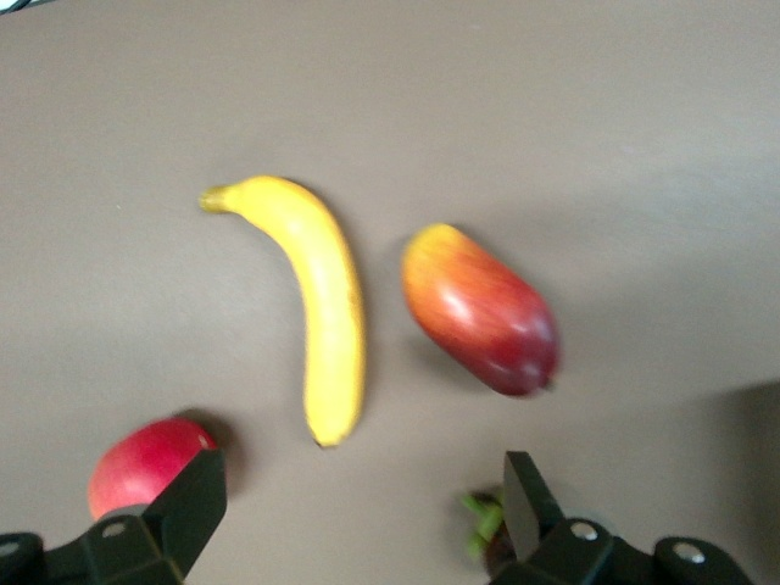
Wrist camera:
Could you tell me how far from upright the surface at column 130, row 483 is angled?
about 73°
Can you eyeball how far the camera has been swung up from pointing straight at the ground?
about 5°
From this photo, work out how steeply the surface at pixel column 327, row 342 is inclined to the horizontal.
about 5°
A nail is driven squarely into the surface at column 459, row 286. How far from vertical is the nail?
about 16°
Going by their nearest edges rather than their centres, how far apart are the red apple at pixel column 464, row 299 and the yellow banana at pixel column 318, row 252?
about 3 centimeters
